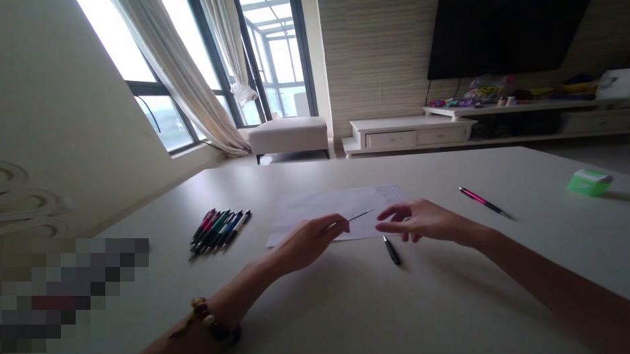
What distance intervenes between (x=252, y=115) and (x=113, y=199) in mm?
3145

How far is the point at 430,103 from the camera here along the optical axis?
1.943 meters

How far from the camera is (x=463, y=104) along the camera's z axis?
1.687 metres

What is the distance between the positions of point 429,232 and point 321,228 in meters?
0.142

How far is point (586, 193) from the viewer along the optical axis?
1.334ft

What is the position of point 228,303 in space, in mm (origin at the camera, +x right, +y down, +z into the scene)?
(-93, 182, 242)

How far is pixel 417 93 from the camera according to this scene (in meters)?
1.892

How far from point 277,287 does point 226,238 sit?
182mm

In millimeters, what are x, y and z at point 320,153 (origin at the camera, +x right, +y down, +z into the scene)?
(55, -296, 2002)

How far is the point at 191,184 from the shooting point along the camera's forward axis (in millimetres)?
2276

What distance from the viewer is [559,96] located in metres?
1.735

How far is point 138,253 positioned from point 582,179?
89.1 centimetres

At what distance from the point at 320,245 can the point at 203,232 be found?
254 mm

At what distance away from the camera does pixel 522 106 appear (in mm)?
1573

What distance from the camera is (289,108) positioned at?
209.62 inches

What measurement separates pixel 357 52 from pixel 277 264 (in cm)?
218.9

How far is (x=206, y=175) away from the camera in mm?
2325

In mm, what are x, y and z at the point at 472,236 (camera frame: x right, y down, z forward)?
(187, 94, 244)
